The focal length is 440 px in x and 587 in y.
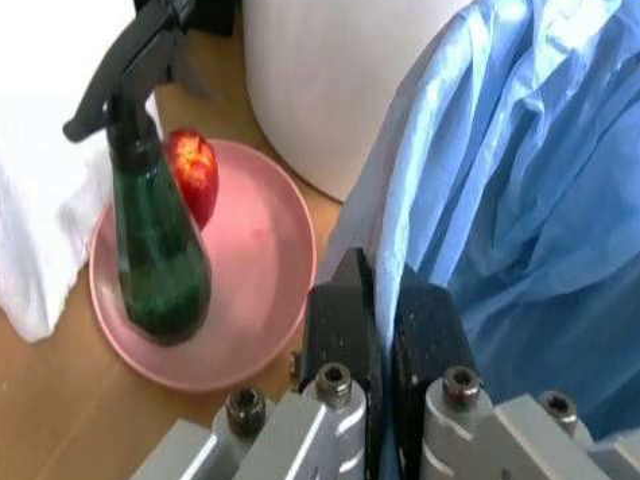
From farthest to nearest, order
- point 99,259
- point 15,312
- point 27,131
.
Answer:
1. point 99,259
2. point 15,312
3. point 27,131

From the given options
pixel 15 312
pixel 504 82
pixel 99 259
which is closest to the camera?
pixel 504 82

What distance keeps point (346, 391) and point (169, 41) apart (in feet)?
0.768

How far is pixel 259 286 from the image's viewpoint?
0.445 metres

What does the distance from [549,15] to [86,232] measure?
403mm

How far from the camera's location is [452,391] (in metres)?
0.085

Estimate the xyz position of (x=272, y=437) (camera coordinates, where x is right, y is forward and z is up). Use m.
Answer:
(-0.008, 0.075, -0.026)

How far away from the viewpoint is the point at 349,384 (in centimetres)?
8.8

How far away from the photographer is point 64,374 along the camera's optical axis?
1.279ft

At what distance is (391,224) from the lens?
11.2cm

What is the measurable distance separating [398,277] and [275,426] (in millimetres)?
47

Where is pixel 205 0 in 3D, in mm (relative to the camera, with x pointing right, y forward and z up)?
(-150, 594, 235)

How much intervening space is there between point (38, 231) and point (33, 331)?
72mm

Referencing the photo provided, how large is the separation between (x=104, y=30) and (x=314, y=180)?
0.235 meters

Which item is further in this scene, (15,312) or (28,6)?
(15,312)

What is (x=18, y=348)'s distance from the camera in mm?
393

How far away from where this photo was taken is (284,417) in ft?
0.259

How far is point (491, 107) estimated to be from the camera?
0.520 ft

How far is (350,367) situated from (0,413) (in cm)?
40.1

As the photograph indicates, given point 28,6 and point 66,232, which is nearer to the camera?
point 28,6

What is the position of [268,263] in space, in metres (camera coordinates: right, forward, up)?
(-0.053, 0.457, -0.019)

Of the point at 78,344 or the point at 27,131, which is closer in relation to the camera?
the point at 27,131

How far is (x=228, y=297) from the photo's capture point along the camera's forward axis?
435 millimetres
